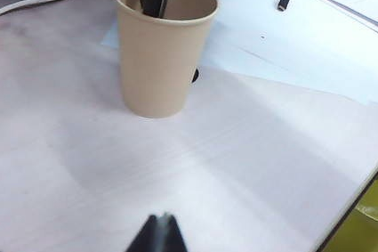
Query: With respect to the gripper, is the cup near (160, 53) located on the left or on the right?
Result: Should be left.
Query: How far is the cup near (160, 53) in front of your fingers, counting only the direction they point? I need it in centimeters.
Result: Around 17.9 cm to go.
